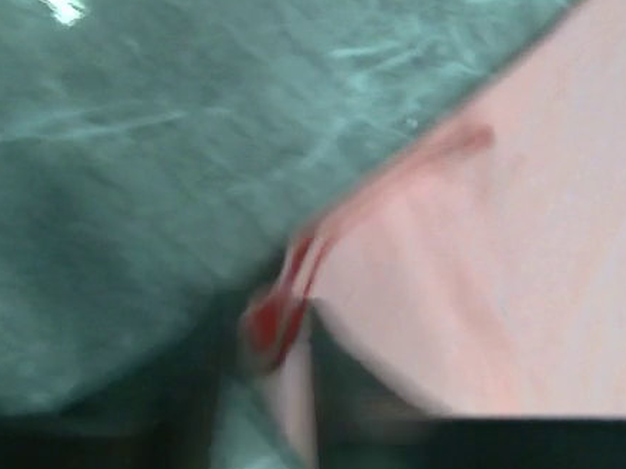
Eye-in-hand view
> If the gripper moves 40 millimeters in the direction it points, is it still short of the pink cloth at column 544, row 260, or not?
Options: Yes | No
Yes
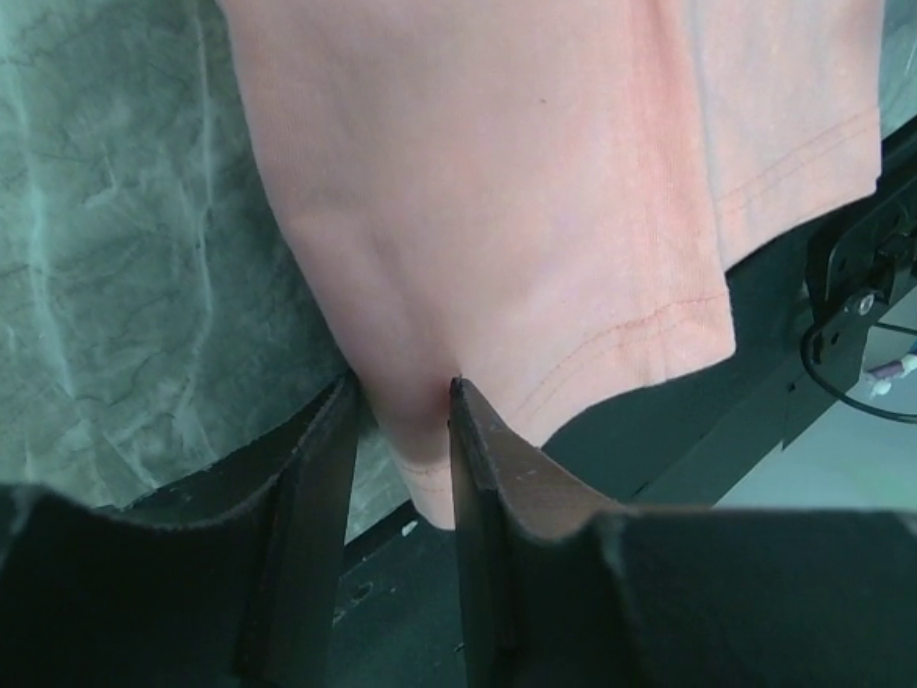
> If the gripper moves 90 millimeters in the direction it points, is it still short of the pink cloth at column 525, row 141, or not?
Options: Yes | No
No
